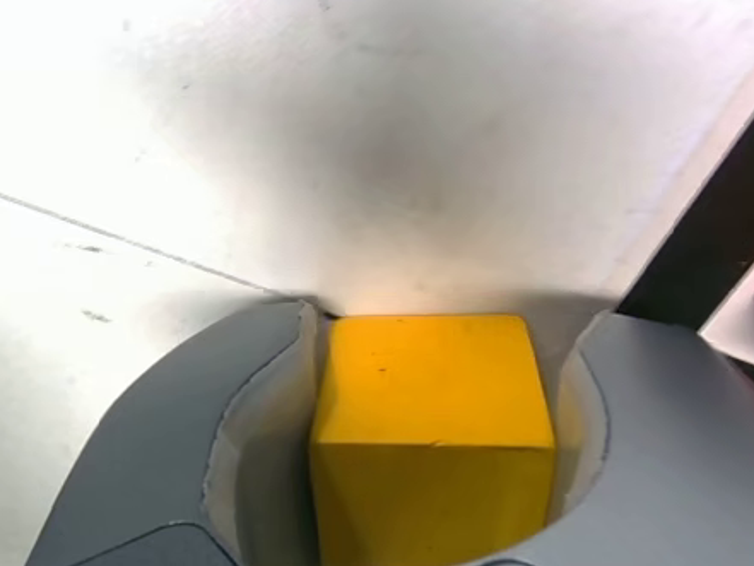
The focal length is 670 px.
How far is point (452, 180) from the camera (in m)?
0.121
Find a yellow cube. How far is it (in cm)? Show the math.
Pixel: (430, 435)
Opposite edges: (311, 448), (550, 432)
Apparent span = √((550 − 311)² + (448 − 432)²) = 240 px
Physical span ≈ 3.9 cm
Depth = focal length × physical span ÷ apparent span = 670 × 3.9 ÷ 240 = 10.9 cm
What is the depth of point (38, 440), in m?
0.171
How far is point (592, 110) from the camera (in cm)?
11.2
